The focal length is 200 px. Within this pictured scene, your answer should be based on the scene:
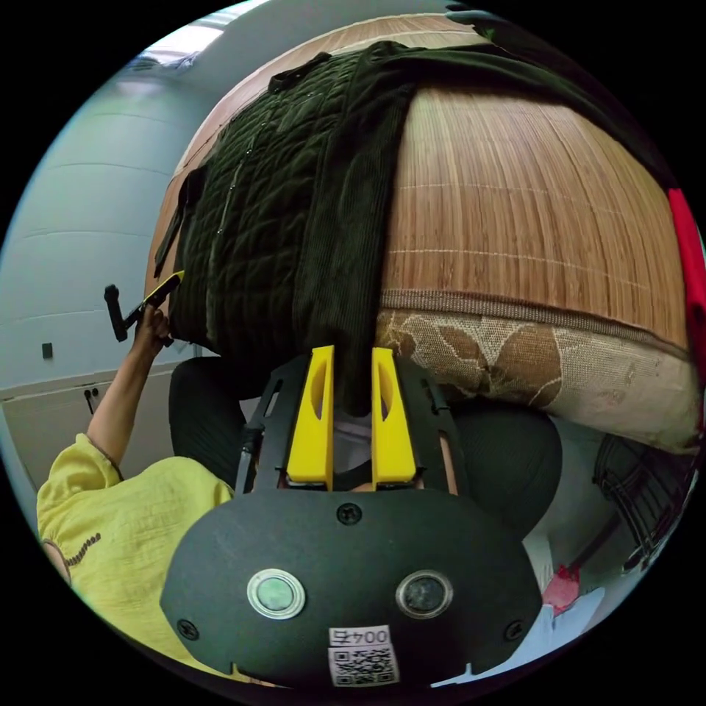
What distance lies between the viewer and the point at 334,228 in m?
0.19

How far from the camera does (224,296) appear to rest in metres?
0.29

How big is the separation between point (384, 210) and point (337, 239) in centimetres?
5.5

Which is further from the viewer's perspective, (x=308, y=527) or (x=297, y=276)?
(x=297, y=276)

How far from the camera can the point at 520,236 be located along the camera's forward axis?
0.382 feet

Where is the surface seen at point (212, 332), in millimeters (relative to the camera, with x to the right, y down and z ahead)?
(-256, -44, 319)

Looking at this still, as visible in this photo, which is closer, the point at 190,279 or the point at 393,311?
the point at 393,311

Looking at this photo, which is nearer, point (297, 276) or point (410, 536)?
point (410, 536)

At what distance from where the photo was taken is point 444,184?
137mm

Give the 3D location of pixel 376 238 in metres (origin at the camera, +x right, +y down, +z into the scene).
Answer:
(0.021, -0.105, 0.163)

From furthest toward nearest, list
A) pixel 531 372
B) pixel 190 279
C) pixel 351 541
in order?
pixel 190 279
pixel 531 372
pixel 351 541

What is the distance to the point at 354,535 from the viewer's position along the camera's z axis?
1.54 inches

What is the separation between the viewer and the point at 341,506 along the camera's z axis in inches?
1.81

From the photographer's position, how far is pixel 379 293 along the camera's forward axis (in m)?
0.17

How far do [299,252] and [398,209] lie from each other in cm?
12.3

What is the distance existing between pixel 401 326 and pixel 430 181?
146 mm

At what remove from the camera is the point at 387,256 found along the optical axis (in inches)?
6.66

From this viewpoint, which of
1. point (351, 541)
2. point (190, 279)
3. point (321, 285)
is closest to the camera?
point (351, 541)

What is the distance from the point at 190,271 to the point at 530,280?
1.946 feet

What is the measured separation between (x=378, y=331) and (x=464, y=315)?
0.07 metres

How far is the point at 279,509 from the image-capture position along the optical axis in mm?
44

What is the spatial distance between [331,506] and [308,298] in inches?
7.84

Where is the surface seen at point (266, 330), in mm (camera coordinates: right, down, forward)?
(-119, -36, 262)
